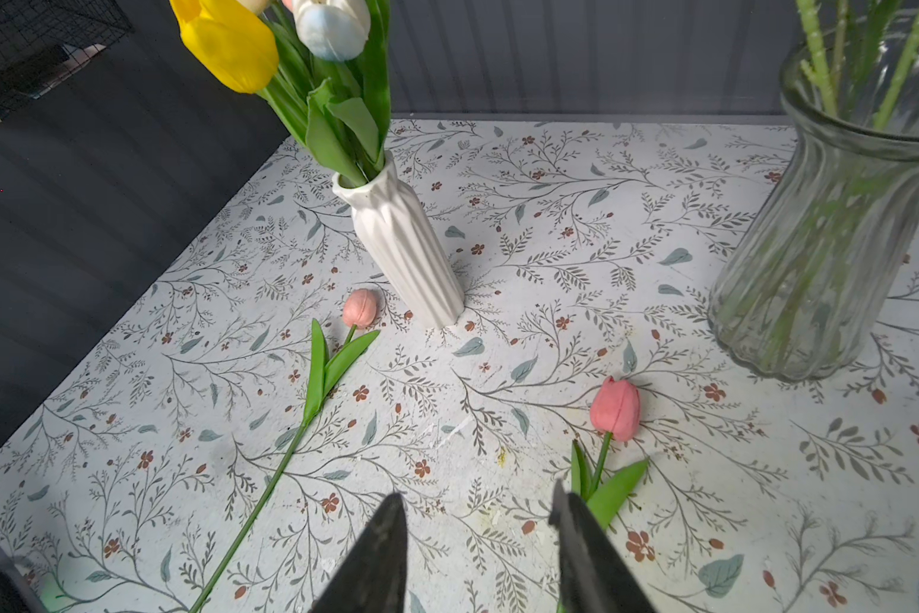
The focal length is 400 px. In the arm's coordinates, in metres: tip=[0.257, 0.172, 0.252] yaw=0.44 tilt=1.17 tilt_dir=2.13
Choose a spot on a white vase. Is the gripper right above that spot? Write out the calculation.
White vase: pixel (394, 231)
Going straight down, the gripper lands at: (577, 601)
Error right in the picture ≈ -0.106 m
Error up in the picture ≈ 0.219 m
Picture right, in the arm's axes = (cos(yaw), sin(yaw)) = (cos(0.44), sin(0.44)) = (0.905, 0.426)
Picture up, in the arm's axes = (-sin(yaw), cos(yaw)) = (-0.426, 0.905)
Move = error right · picture right + error up · picture up = -0.106 · (0.905, 0.426) + 0.219 · (-0.426, 0.905) = (-0.189, 0.153) m
Target = tip + move = (0.257, 0.172) + (-0.189, 0.153) = (0.068, 0.325) m
Length of the move = √((-0.189)² + 0.153²) = 0.243 m
Lined up (within 0.02 m)? 0.243 ≥ 0.02, so no
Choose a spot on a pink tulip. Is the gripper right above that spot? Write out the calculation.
Pink tulip: pixel (616, 409)
Going straight down, the gripper lands at: (577, 601)
Error right in the picture ≈ 0.048 m
Error up in the picture ≈ 0.108 m
Picture right, in the arm's axes = (cos(yaw), sin(yaw)) = (cos(0.44), sin(0.44)) = (0.905, 0.426)
Picture up, in the arm's axes = (-sin(yaw), cos(yaw)) = (-0.426, 0.905)
Move = error right · picture right + error up · picture up = 0.048 · (0.905, 0.426) + 0.108 · (-0.426, 0.905) = (-0.003, 0.118) m
Target = tip + move = (0.257, 0.172) + (-0.003, 0.118) = (0.254, 0.290) m
Length of the move = √((-0.003)² + 0.118²) = 0.118 m
Lined up (within 0.02 m)? 0.118 ≥ 0.02, so no
